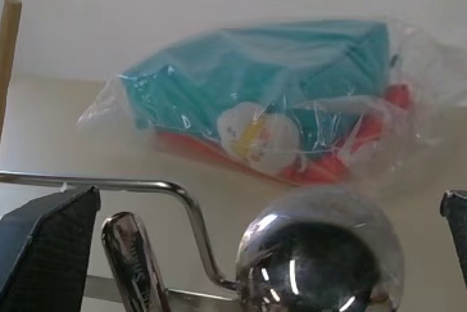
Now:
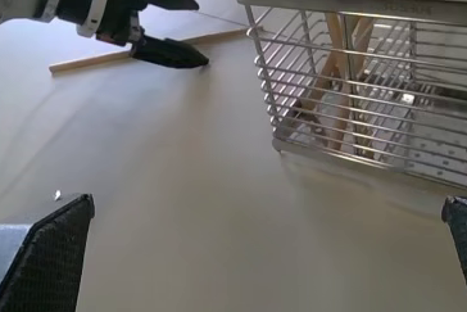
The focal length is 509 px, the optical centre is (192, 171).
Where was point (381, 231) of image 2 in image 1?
out of view
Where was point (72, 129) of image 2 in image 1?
out of view
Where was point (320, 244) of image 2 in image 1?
out of view
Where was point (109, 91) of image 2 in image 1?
out of view
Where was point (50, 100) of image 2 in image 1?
out of view
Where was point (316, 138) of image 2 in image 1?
out of view
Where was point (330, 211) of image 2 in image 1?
out of view
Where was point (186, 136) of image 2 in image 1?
out of view
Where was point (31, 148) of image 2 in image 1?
out of view
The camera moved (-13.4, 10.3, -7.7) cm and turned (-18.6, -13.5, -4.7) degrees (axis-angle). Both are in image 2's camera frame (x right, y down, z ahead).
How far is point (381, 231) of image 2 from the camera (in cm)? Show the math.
Match in image 1: out of view, so can't triangulate
Depth by eye ≈ 30.0 cm
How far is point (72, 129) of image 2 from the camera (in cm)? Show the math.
Match in image 1: out of view, so can't triangulate
Depth by eye ≈ 46.8 cm
